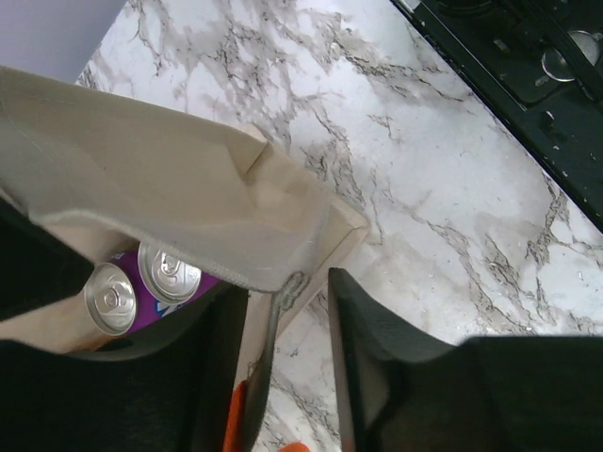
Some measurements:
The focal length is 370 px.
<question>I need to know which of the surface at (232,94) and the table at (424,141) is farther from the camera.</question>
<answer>The surface at (232,94) is more distant.</answer>
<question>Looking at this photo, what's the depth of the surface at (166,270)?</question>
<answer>The camera is 240 mm from the surface at (166,270).</answer>
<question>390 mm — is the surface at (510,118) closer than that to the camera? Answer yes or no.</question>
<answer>Yes</answer>
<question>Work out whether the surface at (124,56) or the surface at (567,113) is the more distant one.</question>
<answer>It would be the surface at (124,56).</answer>
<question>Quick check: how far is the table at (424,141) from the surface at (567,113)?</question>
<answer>I'd say 91 mm.</answer>
